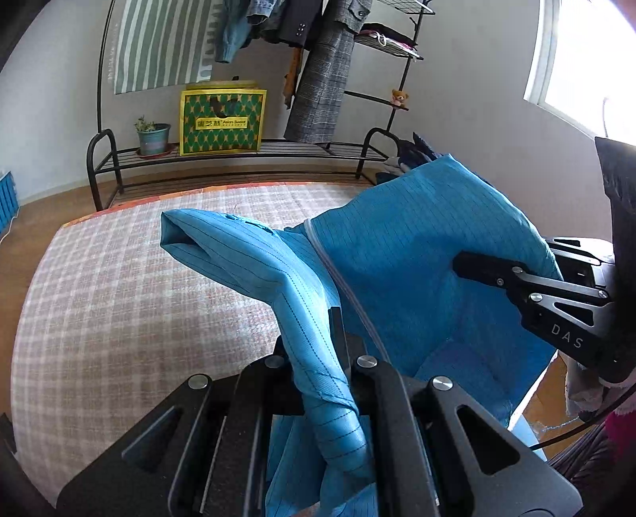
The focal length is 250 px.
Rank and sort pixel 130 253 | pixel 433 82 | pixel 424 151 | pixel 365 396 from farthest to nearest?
pixel 433 82 → pixel 424 151 → pixel 130 253 → pixel 365 396

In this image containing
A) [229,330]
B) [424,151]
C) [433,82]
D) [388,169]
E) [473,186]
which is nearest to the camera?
[473,186]

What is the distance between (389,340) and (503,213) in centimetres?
12.9

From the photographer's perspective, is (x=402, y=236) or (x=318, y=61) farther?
(x=318, y=61)

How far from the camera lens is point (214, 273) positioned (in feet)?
0.339

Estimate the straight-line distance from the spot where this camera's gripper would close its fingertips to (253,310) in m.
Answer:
0.185

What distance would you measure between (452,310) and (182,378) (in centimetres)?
26.9

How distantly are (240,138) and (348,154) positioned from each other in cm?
61.3

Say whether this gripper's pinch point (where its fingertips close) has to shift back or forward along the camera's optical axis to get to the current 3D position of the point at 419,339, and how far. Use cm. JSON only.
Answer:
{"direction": "forward", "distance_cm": 4.2}

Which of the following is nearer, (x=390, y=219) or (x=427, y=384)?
(x=427, y=384)

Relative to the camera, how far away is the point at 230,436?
44 millimetres

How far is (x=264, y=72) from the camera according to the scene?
92.7 cm

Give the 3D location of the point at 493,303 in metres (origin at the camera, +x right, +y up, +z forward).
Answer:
(0.128, -0.038, 0.144)

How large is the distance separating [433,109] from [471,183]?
151.0 cm

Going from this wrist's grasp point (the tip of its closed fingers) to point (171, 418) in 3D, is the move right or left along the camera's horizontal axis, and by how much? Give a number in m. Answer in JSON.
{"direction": "left", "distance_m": 0.042}

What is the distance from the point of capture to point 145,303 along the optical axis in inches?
10.49

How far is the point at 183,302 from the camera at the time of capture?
0.281 m

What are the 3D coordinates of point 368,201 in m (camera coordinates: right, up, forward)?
(0.043, 0.043, 0.207)

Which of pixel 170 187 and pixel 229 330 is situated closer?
pixel 229 330

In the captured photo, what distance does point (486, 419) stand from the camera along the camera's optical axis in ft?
0.147

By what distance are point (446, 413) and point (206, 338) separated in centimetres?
26.6

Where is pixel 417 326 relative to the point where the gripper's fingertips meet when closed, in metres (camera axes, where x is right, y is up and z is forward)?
(0.077, -0.024, 0.045)

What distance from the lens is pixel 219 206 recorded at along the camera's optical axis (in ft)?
1.494

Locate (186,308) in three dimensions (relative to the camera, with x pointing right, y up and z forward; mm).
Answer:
(-169, -73, 276)

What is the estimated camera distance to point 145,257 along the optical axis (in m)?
0.324

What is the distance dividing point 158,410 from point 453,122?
1.612 meters

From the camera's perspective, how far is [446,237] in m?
0.157
